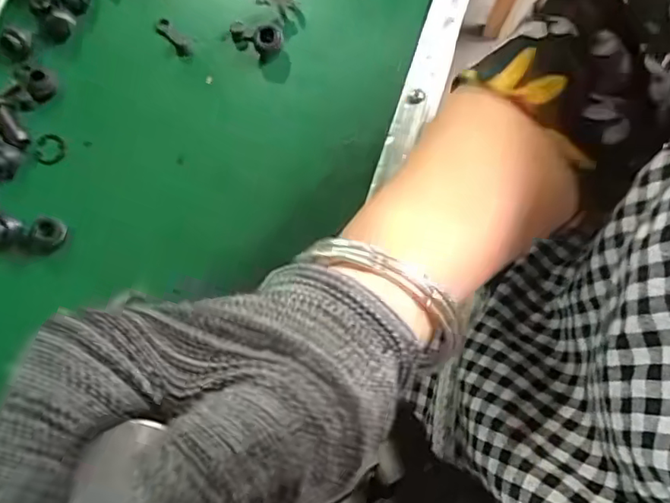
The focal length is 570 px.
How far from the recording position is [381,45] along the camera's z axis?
349 mm

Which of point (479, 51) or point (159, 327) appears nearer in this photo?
point (159, 327)

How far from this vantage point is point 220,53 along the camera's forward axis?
0.35 m

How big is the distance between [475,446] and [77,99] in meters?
0.30

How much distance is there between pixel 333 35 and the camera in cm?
35.3

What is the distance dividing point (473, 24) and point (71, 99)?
1014mm

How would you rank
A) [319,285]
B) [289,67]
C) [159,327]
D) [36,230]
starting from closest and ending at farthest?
[159,327]
[319,285]
[36,230]
[289,67]

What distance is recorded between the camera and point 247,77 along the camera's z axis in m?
0.35

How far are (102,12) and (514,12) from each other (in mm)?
917

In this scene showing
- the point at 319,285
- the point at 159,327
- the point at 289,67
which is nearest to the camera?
the point at 159,327

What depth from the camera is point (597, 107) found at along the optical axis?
8.62 inches

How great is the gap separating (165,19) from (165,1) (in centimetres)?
1.3

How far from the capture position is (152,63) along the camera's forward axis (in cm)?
35.1

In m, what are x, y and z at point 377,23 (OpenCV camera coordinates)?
(0.027, -0.141, 0.355)

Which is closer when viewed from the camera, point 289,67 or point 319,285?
point 319,285

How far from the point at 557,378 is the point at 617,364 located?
0.06 meters

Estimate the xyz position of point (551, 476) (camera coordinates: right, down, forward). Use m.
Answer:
(0.076, 0.079, 0.201)

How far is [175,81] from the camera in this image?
0.35 metres

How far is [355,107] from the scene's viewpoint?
34.0 centimetres

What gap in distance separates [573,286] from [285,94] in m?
0.20

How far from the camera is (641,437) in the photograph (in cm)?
16.8

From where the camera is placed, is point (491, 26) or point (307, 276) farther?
point (491, 26)

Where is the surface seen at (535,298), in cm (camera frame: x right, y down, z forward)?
(9.9, 2.3, 28.5)
